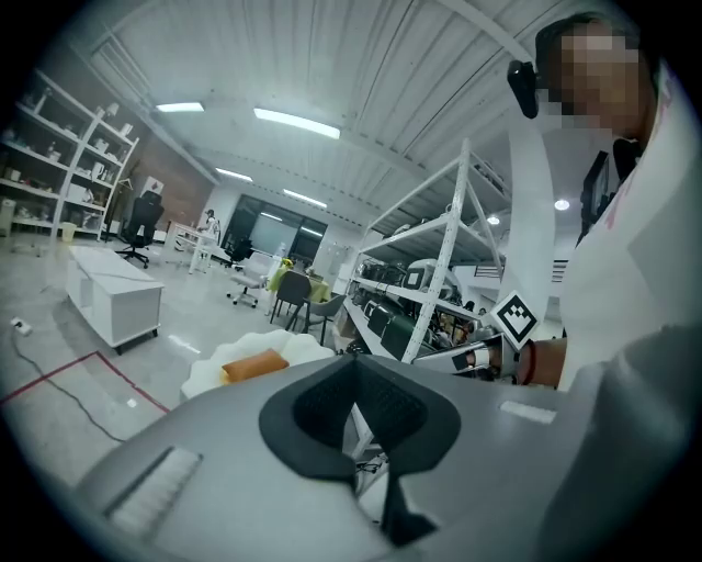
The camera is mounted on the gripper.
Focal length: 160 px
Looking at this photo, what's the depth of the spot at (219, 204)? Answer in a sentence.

The depth is 430 centimeters.

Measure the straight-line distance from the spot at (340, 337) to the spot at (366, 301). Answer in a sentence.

That's roughly 63 centimeters.

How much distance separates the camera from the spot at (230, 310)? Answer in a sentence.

That's 195 centimeters.

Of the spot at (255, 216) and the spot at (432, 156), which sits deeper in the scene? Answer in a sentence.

It would be the spot at (255, 216).

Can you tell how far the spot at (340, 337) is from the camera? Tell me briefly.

About 214 centimeters.

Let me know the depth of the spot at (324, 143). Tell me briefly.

Somewhere near 224 centimeters.

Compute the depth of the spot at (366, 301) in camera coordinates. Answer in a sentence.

It's about 204 centimeters away.

